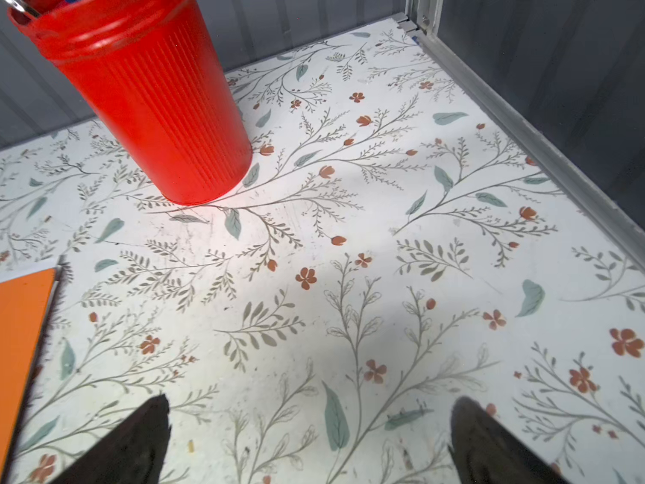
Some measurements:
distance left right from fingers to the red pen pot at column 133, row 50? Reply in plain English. Should be 4.1 inches to the left.
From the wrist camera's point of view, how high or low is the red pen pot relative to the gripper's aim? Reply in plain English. That's 4.3 inches up, gripper frame.
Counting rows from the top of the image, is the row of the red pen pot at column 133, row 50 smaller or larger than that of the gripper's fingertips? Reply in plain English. The row number is smaller for the red pen pot at column 133, row 50.
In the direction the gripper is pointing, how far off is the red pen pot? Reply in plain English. Approx. 5.7 inches.
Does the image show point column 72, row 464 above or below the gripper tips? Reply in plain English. Point column 72, row 464 appears below the gripper tips in the image.
